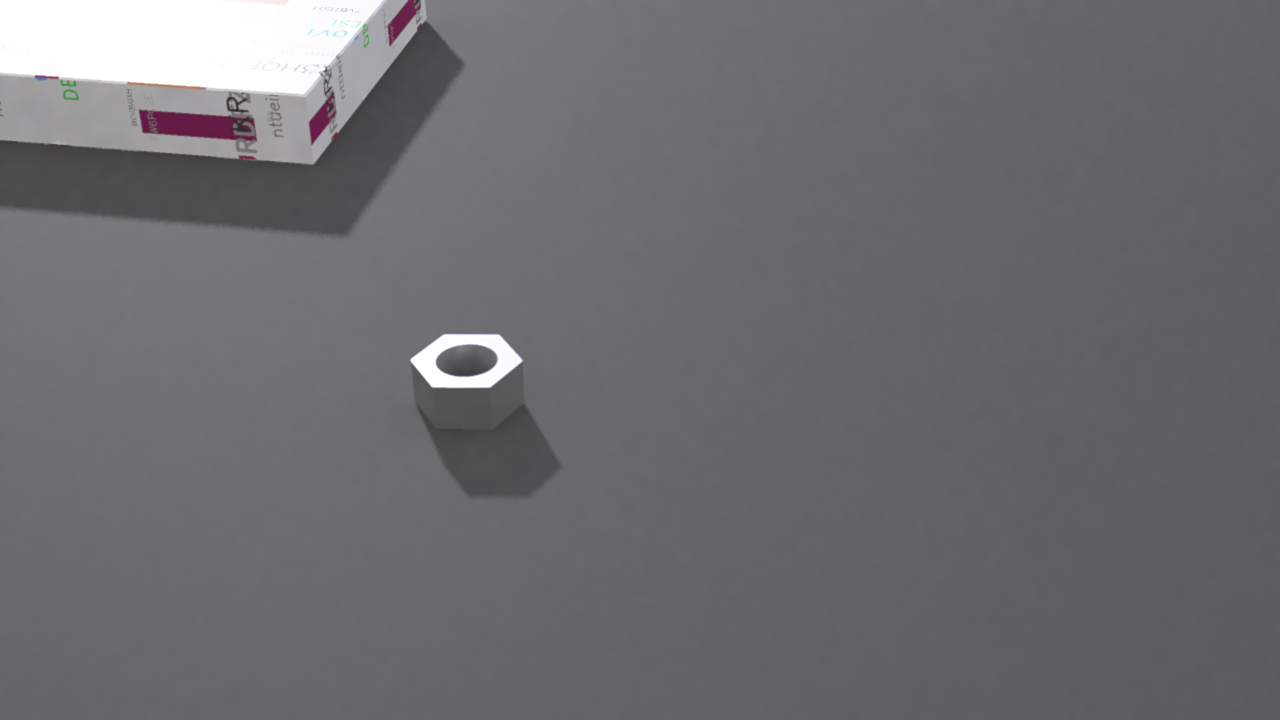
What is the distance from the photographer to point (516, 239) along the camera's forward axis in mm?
564

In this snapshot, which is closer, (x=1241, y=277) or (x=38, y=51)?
(x=1241, y=277)

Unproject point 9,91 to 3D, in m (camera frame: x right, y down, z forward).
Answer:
(-0.215, -0.091, 0.616)

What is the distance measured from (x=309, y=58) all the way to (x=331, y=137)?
2.8cm

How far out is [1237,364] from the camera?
0.50 m

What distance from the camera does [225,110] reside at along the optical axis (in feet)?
1.98

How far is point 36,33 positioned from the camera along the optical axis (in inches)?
25.29

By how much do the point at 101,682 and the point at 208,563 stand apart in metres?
0.04

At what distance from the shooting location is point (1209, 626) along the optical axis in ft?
1.33

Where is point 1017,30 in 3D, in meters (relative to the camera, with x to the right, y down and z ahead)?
(0.147, -0.128, 0.703)

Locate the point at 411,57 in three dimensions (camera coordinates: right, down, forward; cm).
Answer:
(-8.7, -11.5, 68.7)

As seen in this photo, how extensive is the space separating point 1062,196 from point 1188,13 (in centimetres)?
17.6

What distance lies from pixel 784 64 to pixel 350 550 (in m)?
0.32

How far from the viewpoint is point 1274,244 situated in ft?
1.82

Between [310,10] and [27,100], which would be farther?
[310,10]

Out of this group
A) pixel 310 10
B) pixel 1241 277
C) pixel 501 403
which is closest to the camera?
pixel 501 403

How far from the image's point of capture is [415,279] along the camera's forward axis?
21.38 inches

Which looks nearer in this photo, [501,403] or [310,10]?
[501,403]

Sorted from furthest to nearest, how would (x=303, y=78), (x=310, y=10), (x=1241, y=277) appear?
1. (x=310, y=10)
2. (x=303, y=78)
3. (x=1241, y=277)

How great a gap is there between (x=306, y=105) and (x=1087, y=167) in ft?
0.85

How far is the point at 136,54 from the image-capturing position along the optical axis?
0.62 metres

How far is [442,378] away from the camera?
47.1cm

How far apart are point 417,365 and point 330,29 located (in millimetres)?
210
